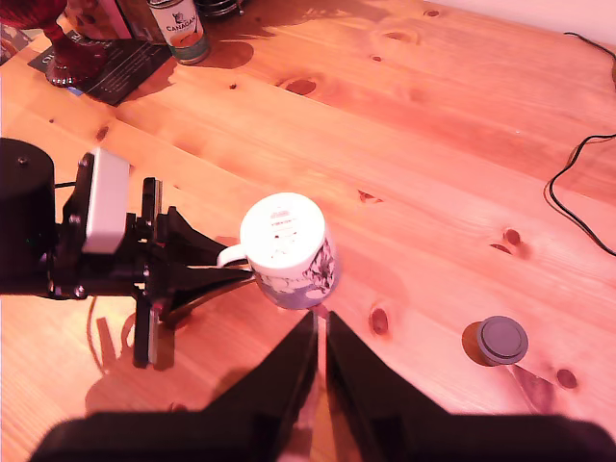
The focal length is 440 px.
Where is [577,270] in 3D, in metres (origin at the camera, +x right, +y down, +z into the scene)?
(0.231, 0.036, 0.386)

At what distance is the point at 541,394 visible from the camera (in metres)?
0.34

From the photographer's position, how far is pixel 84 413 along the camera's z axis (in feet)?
1.25

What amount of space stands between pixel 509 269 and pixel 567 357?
0.08 meters

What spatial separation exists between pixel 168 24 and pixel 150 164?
192mm

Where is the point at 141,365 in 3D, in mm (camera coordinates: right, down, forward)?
(-127, 100, 324)

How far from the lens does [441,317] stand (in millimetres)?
382

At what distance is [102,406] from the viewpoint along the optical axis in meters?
0.38

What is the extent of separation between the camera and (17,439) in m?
0.38

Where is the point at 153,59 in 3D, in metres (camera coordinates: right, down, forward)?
(-0.227, -0.242, 0.621)

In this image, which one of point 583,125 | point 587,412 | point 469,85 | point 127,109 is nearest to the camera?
point 587,412

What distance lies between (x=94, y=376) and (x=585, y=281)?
17.35 inches

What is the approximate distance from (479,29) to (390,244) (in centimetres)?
33.3

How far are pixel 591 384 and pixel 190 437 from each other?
1.242 ft

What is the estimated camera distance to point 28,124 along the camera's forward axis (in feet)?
1.94

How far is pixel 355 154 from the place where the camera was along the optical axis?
1.600 feet

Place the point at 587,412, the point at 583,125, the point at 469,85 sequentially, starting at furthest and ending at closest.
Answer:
the point at 469,85 → the point at 583,125 → the point at 587,412

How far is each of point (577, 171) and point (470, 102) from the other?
138 millimetres

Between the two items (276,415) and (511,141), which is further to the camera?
(511,141)

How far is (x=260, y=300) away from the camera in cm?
41.2

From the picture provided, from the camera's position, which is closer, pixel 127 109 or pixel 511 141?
pixel 511 141

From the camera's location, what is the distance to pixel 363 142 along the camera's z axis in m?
0.49

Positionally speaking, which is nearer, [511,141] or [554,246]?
[554,246]
